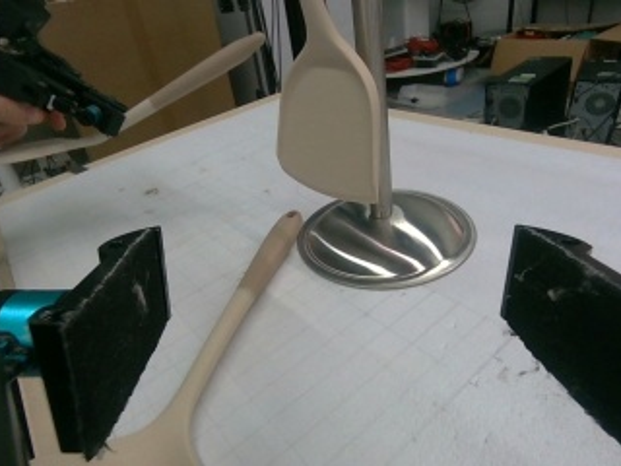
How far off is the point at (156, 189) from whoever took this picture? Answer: Looks like 52.3 cm.
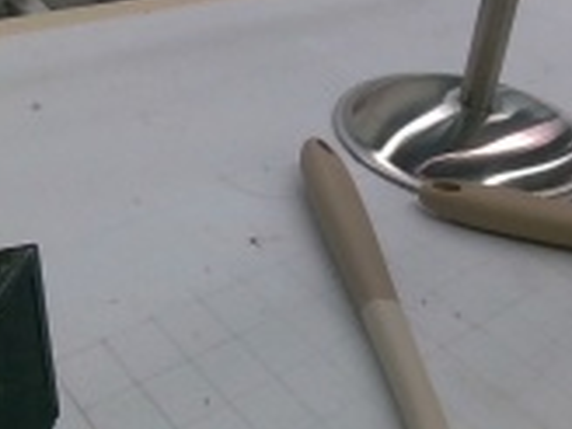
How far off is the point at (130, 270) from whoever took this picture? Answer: Looks like 29.8 cm.
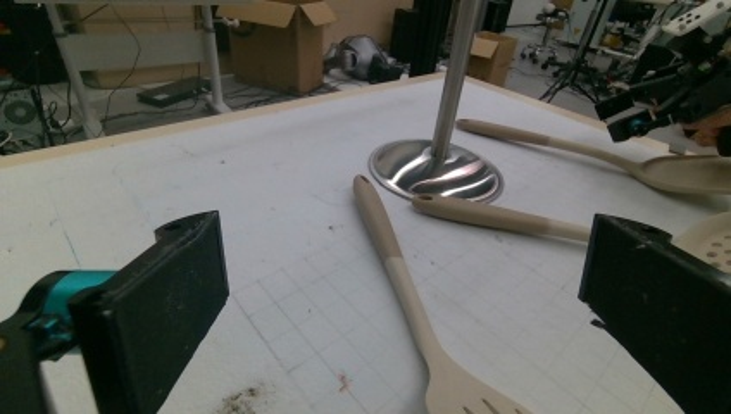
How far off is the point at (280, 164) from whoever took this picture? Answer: Looks like 39.6 cm.
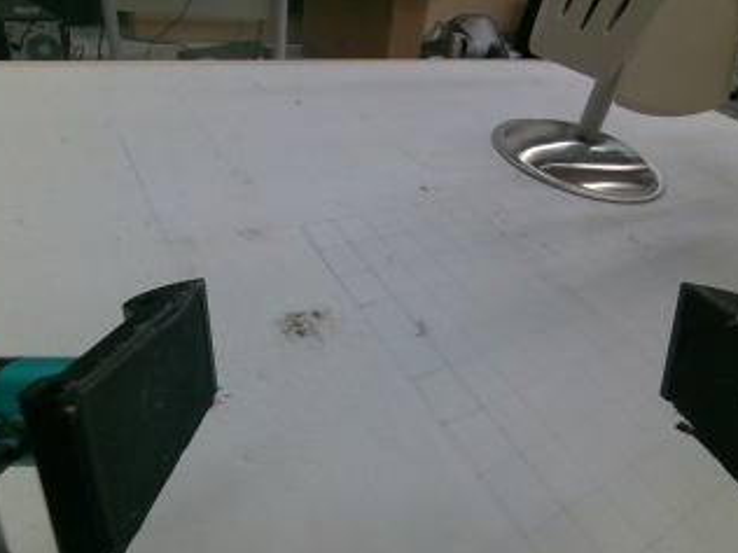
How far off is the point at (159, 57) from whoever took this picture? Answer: Looks like 218.1 cm.
